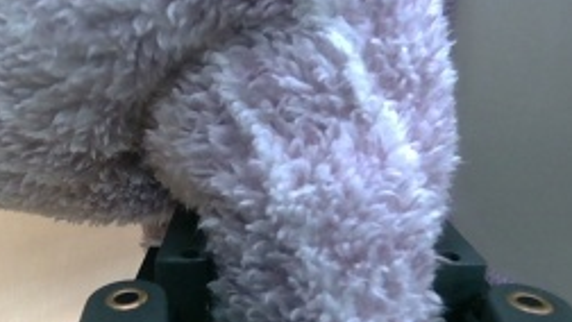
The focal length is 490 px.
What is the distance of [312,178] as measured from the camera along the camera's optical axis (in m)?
0.070

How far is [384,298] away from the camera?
70mm

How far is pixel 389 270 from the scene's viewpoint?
70 millimetres

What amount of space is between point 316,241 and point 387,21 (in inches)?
1.31

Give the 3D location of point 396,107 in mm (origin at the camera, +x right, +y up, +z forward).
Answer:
(16, 8, 75)

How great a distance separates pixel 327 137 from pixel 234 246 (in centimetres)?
2.1

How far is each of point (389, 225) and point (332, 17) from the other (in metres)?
0.031

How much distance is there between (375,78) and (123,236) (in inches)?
5.85

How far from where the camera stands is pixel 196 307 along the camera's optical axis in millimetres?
73

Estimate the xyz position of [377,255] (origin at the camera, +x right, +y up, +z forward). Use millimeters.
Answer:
(13, -13, 70)

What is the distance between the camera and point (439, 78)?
0.253ft

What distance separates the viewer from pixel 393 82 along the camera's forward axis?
0.075 meters

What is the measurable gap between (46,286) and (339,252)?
0.140 meters

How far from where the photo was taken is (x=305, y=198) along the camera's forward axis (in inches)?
2.72

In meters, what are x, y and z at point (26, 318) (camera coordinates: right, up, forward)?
(-0.088, -0.053, 0.157)

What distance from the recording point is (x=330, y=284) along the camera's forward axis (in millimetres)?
69

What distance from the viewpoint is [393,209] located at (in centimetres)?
7.2

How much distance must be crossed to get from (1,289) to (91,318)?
0.125 meters
